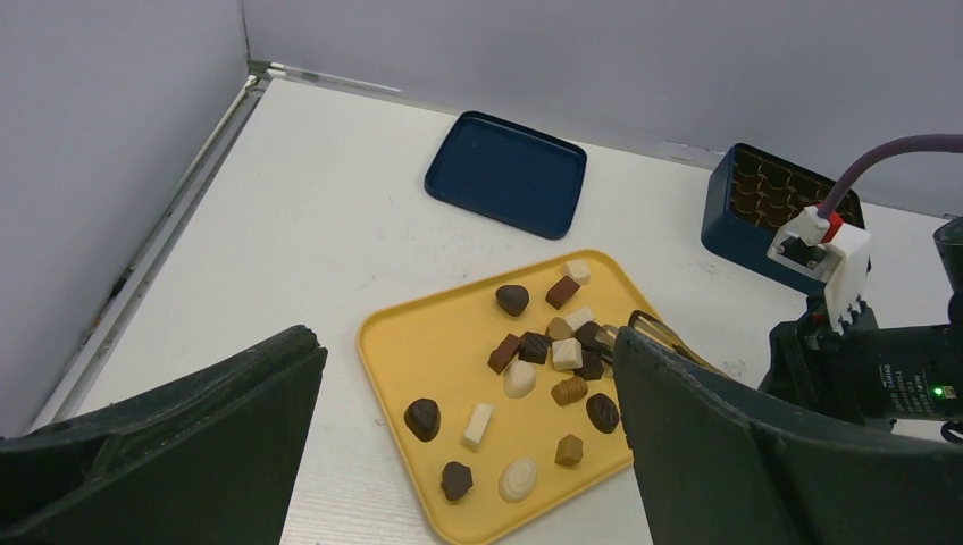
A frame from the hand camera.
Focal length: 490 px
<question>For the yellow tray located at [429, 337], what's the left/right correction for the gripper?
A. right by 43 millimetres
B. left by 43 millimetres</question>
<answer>B</answer>
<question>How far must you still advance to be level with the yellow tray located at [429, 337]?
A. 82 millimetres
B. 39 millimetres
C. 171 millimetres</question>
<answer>C</answer>
